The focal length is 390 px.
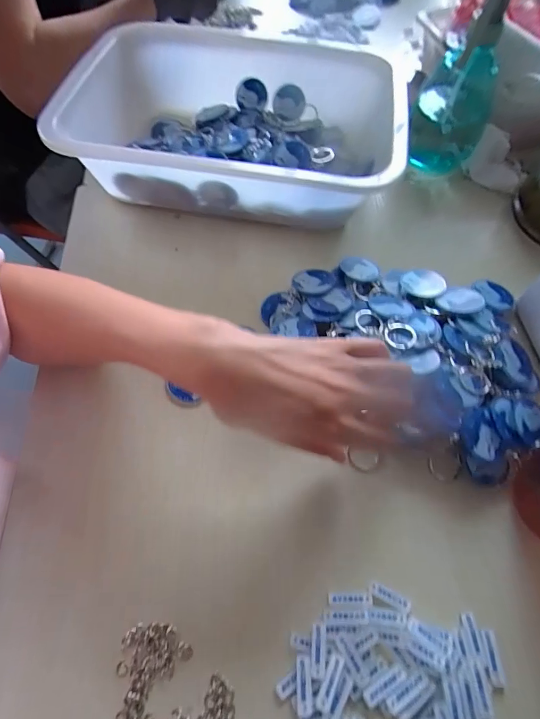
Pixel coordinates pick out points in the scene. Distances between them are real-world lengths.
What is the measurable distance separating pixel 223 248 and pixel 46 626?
38.5 centimetres

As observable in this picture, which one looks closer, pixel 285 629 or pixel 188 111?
pixel 285 629

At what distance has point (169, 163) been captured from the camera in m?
0.33

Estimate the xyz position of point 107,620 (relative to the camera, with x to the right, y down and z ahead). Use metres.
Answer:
(-0.107, 0.172, 0.249)

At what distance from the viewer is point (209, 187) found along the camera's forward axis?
36.8 cm

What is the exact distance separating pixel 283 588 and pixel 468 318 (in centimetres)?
26.5

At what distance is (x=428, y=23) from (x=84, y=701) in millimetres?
741

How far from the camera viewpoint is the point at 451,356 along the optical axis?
1.070ft

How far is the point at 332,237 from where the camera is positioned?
421 millimetres

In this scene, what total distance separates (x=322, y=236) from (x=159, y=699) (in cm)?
40.8

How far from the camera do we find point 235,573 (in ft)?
0.87

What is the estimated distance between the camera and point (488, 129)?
43.7 cm

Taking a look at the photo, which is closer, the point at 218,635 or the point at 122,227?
the point at 218,635

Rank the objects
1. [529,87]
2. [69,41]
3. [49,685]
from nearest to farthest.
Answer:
[49,685] < [529,87] < [69,41]

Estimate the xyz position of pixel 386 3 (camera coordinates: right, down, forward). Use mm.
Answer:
(180, -554, 631)

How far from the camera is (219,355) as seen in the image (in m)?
0.23

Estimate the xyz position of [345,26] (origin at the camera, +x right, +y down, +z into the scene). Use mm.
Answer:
(108, -483, 586)

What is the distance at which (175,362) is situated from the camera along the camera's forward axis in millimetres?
238

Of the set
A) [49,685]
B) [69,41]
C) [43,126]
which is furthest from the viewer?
[69,41]

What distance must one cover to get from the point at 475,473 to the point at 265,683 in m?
0.20

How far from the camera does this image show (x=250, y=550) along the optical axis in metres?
0.27

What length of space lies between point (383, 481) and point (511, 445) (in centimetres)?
10.0

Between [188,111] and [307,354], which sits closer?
[307,354]
